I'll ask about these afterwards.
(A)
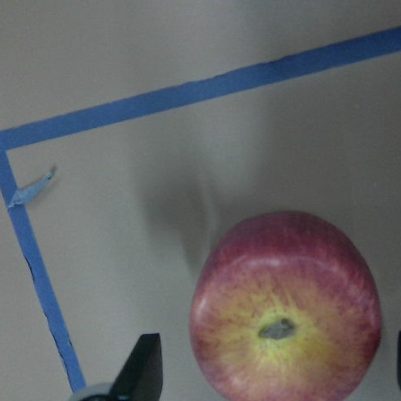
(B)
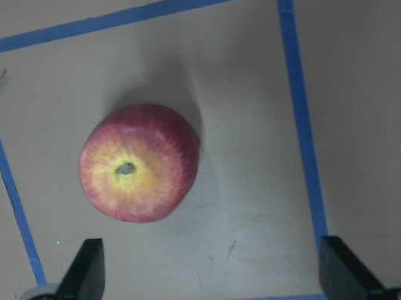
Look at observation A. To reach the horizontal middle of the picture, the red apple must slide left.
